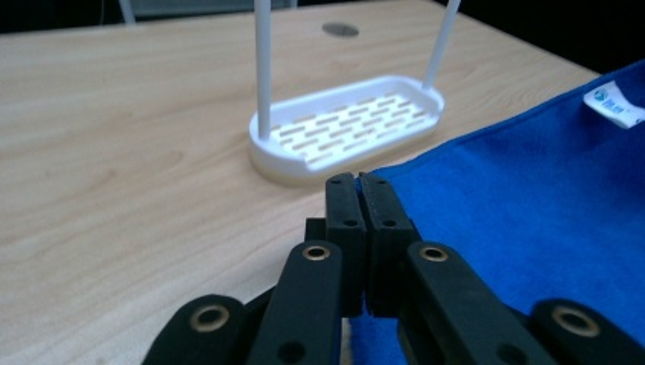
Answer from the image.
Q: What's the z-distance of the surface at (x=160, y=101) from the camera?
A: About 272 millimeters.
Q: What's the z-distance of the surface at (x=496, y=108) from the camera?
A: About 330 millimeters.
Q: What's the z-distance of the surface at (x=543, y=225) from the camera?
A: About 208 millimeters.
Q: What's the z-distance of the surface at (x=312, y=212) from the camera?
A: About 207 millimeters.
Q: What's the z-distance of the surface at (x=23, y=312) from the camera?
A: About 146 millimeters.
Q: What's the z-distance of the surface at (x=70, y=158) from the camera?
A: About 214 millimeters.
